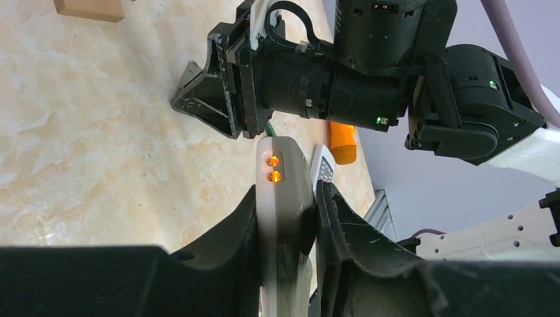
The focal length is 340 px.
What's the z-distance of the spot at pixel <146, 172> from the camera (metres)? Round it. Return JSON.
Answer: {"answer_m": 0.31}
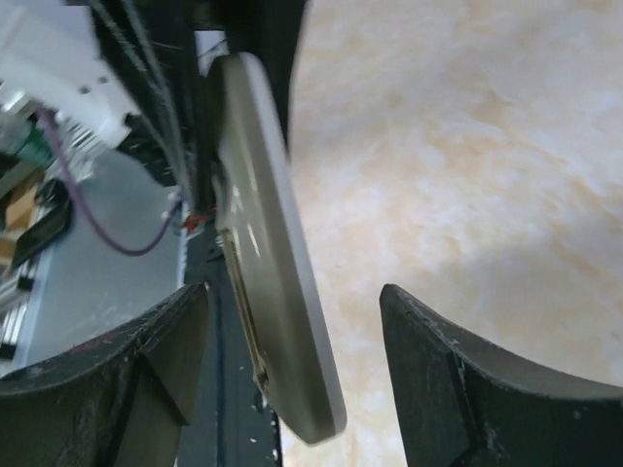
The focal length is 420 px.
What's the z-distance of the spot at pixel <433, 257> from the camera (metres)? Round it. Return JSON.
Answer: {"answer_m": 0.33}
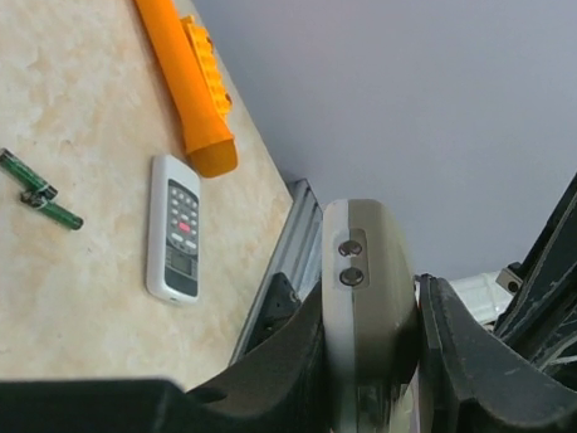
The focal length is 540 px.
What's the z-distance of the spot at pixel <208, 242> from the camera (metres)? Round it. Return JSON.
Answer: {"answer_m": 0.57}
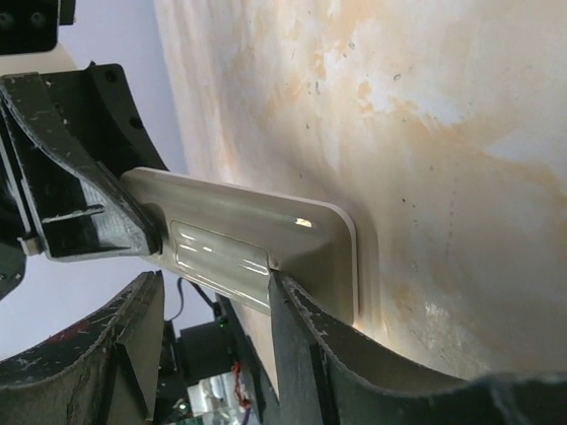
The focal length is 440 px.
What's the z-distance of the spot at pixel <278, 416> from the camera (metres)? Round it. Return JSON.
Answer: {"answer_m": 0.40}
